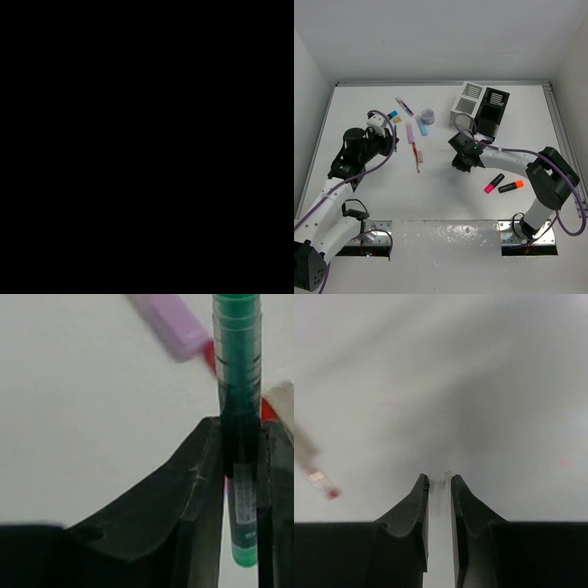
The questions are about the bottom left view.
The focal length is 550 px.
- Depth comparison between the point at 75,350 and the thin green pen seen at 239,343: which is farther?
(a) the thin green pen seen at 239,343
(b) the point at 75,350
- (b)
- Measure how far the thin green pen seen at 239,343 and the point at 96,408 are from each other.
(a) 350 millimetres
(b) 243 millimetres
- (b)
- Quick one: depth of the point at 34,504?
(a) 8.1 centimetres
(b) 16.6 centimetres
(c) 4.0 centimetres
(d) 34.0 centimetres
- (d)
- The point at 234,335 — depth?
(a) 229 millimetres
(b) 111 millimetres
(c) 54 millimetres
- (b)
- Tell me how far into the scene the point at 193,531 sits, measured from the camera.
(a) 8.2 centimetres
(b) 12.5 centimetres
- (a)
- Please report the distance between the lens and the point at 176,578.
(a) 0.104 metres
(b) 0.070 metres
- (b)
